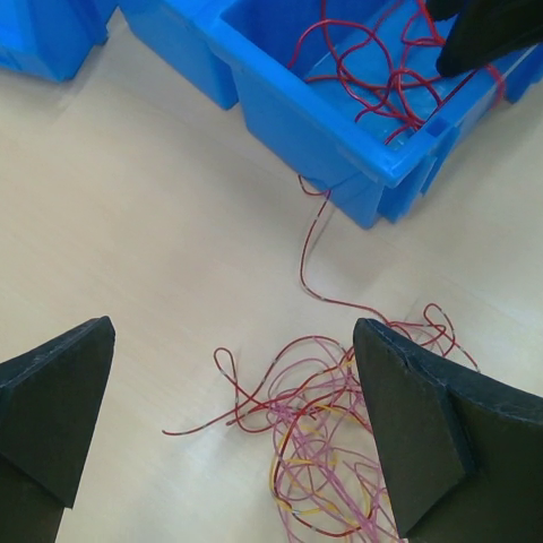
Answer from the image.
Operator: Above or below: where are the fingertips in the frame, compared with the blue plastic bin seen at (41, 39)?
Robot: Below
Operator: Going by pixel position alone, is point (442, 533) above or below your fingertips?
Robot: Below
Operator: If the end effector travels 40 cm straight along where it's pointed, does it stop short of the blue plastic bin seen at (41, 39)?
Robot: No
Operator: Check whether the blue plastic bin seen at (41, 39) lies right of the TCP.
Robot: No
